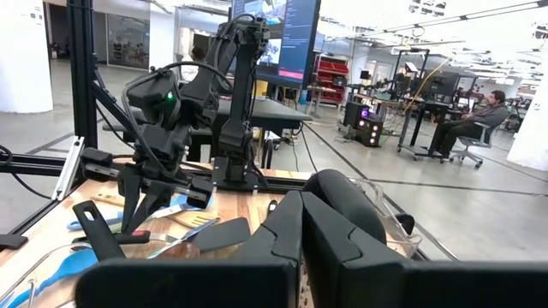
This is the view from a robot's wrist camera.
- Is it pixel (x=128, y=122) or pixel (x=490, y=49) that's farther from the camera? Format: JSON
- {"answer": "pixel (x=490, y=49)"}
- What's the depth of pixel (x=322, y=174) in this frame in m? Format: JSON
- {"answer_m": 0.28}
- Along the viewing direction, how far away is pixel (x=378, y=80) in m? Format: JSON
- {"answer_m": 5.49}
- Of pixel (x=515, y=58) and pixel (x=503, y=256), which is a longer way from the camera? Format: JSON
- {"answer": "pixel (x=515, y=58)"}
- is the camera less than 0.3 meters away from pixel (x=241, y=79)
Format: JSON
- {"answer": false}
